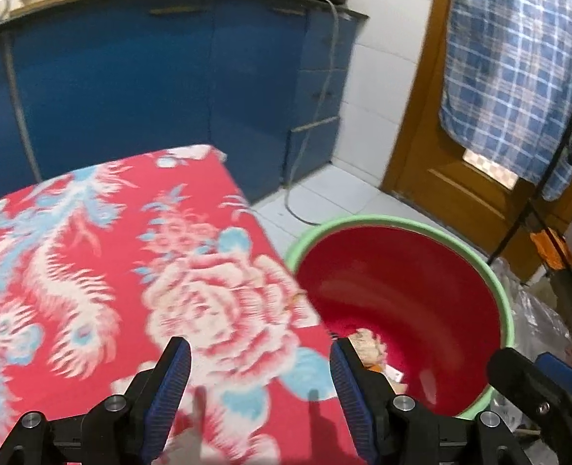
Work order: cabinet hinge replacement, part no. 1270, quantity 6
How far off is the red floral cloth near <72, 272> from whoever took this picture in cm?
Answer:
20.3
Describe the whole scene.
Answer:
A table with a red floral covering stands beside a round, green-rimmed container with a red interior and a few crumpled items inside. Behind them are blue cabinets, a white tiled floor and a brown wooden door or frame with a checkered cloth hanging near it. Black gripper fingers show along the bottom edge.
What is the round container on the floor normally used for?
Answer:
Holding trash or other items
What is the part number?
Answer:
The part number is 1270.
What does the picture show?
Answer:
It shows a gripper's view of a table with a floral covering next to a round open container in a tiled room.
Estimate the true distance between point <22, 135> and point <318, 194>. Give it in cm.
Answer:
112.2
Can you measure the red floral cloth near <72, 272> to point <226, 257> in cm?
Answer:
13.3
